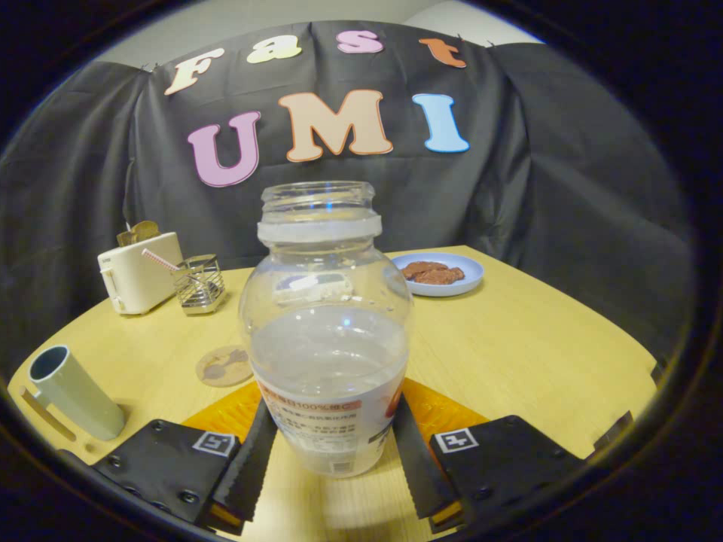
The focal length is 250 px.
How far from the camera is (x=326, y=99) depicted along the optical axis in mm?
642

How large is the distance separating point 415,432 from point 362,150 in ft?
2.689

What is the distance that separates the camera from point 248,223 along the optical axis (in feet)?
2.561

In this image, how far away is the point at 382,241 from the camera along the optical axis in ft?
2.640

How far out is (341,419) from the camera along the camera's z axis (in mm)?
76

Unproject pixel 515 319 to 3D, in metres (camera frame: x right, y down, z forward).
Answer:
(0.228, 0.078, 0.306)

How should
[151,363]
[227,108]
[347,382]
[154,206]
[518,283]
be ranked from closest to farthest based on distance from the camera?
[347,382] → [151,363] → [518,283] → [227,108] → [154,206]

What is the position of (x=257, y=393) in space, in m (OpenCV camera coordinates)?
(-0.052, 0.073, 0.105)

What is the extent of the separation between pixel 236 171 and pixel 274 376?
878 mm

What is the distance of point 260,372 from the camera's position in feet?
0.248

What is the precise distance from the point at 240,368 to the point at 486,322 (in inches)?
12.78

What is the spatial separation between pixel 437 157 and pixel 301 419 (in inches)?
33.49

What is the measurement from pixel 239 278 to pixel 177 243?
0.717 ft

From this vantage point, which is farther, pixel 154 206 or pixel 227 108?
pixel 154 206

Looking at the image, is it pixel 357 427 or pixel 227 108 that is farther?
pixel 227 108

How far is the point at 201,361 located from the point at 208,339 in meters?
0.059

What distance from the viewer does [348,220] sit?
0.246ft

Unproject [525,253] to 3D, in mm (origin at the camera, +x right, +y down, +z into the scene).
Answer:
(622, -83, 786)

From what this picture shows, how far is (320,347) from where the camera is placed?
71 mm

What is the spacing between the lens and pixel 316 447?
3.28 inches

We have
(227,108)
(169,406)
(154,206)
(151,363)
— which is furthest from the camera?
(154,206)

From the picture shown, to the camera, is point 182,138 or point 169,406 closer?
point 169,406

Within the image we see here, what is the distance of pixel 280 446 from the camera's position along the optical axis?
0.455 feet
